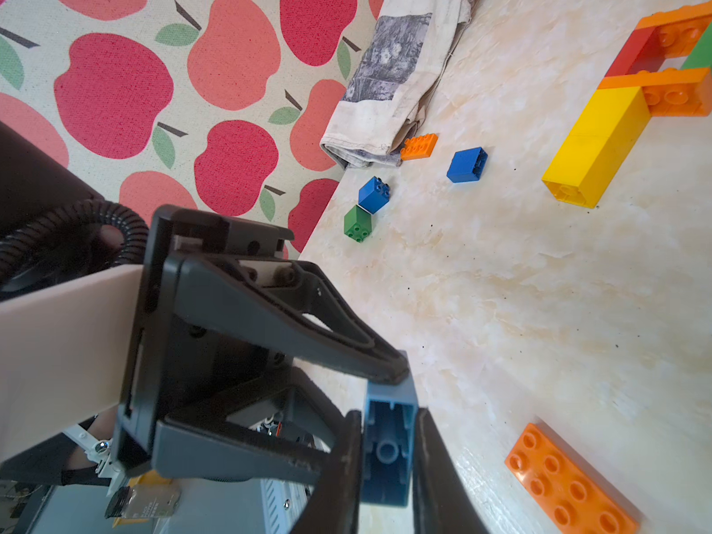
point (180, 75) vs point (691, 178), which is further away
point (180, 75)
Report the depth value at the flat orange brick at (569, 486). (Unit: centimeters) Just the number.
16.4
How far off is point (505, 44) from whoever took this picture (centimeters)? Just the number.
37.9
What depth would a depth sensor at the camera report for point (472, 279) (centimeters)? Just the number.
28.6
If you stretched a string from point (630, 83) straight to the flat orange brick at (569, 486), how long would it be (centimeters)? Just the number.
25.6
